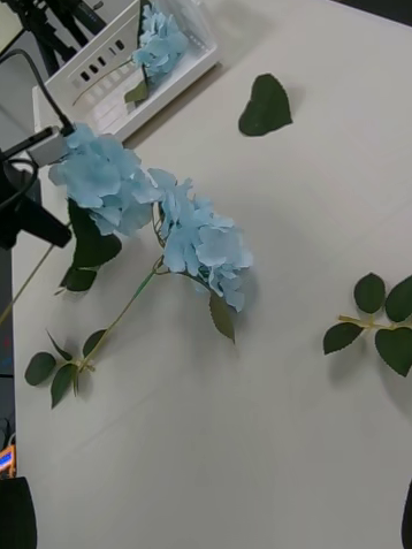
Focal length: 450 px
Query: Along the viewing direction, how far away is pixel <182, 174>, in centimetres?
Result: around 69.4 centimetres
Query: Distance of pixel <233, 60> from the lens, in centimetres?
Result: around 79.6 centimetres
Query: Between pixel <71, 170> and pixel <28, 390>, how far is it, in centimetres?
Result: around 32.5 centimetres
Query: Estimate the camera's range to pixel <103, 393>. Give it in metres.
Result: around 0.543 metres
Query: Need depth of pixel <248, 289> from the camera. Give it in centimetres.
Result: around 50.2 centimetres
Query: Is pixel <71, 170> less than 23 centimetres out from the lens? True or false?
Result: false
